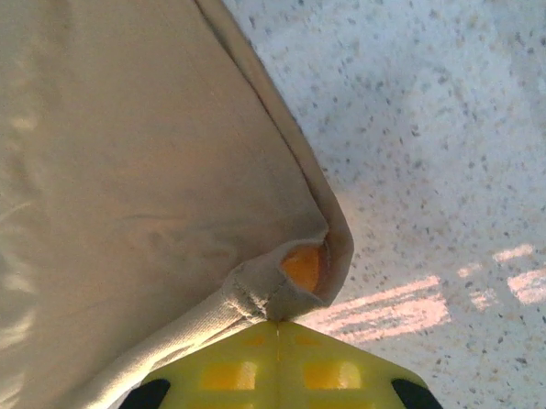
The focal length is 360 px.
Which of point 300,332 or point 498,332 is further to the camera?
point 498,332

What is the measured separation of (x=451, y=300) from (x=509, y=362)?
3.9cm

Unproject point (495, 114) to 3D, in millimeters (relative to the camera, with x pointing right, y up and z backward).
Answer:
(87, 35, -138)

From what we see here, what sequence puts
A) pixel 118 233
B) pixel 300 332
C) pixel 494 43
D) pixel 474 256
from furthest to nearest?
1. pixel 118 233
2. pixel 474 256
3. pixel 494 43
4. pixel 300 332

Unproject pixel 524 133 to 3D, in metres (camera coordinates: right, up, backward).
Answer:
(0.097, 0.027, -0.137)

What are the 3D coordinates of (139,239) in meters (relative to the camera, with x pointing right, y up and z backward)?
(-0.068, -0.018, -0.182)

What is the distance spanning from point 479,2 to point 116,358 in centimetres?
24.2

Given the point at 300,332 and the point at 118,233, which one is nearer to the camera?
the point at 300,332

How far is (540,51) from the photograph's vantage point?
0.426ft

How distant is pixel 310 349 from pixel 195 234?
4.42 inches

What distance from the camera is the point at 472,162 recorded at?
0.145 metres

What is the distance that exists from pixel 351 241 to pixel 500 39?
3.84 inches

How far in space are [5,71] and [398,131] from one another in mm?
185

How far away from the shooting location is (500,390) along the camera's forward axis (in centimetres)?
16.5

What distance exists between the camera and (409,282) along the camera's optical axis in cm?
16.4

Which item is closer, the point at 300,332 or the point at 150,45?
the point at 300,332

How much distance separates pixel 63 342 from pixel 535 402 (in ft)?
0.810

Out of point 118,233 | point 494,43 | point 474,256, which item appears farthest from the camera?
point 118,233

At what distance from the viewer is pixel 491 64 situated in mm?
135

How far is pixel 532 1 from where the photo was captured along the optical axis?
12.7 cm

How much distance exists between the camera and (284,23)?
0.150m

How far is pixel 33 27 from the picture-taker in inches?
6.50

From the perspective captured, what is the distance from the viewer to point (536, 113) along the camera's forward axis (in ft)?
0.442
